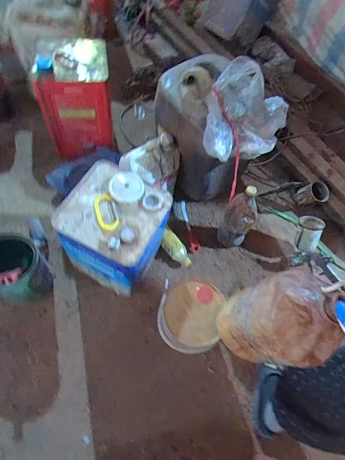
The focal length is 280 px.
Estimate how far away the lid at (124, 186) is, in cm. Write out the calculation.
Edges: (108, 187), (145, 187)
Physical size ≈ 9.4 cm
Apparent size = 145 − 108 = 37 px
Distance from the camera = focal length × physical size / apparent size = 280 × 9.4 / 37 = 71.1 cm
